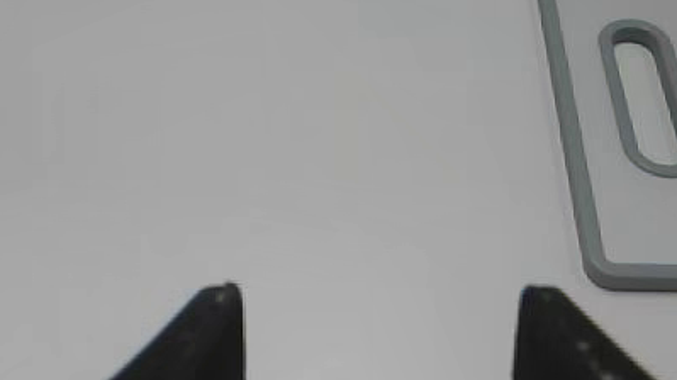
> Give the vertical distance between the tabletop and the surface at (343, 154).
0 millimetres
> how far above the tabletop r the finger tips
232 millimetres
